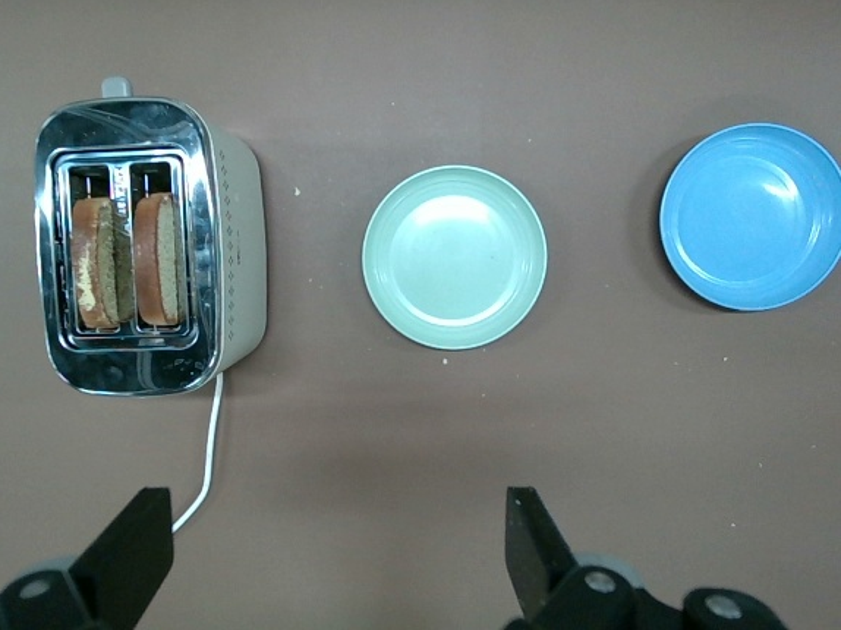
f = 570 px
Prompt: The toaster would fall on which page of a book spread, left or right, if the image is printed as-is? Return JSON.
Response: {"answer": "left"}

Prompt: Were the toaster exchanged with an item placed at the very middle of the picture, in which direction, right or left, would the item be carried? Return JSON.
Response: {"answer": "left"}

